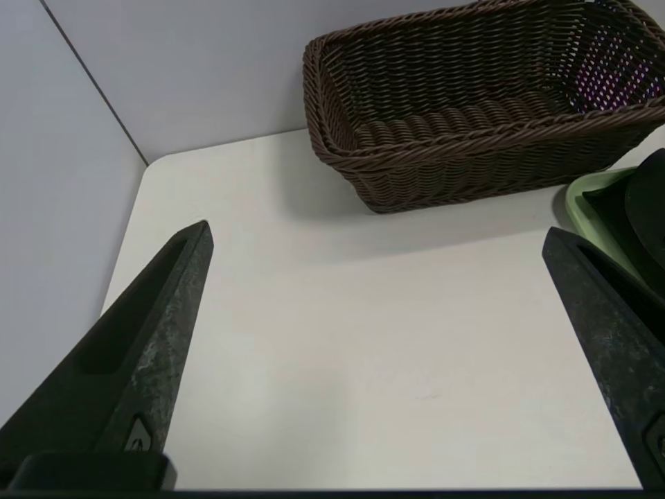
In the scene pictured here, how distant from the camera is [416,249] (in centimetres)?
39.3

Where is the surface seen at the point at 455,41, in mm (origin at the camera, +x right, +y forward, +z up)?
(124, 445, 209)

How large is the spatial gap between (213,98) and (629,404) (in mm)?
497

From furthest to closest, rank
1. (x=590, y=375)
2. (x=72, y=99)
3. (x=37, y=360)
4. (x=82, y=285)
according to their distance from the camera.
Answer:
(x=72, y=99) > (x=82, y=285) > (x=37, y=360) > (x=590, y=375)

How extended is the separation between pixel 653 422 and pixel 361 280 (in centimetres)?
30.9

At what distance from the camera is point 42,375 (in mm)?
343

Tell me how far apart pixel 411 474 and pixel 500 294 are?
15.1cm

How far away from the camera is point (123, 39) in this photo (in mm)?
441

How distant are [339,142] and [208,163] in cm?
19.2

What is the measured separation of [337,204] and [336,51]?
15.1 centimetres

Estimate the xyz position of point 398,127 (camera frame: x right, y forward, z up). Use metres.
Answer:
(0.072, 0.483, 0.132)

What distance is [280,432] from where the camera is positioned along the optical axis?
317mm

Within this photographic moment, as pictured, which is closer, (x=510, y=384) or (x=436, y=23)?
(x=510, y=384)

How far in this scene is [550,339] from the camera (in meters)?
0.321

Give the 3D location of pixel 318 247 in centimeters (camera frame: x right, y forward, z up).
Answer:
(-1.3, 41.4, 0.2)

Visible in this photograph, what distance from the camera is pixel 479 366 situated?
1.047 ft

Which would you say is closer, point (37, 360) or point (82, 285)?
point (37, 360)

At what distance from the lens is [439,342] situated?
1.102 ft

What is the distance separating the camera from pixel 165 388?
0.278 feet

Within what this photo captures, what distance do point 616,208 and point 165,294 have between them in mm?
382

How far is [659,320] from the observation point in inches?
3.22

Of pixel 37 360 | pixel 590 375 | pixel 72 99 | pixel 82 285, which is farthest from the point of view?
pixel 72 99
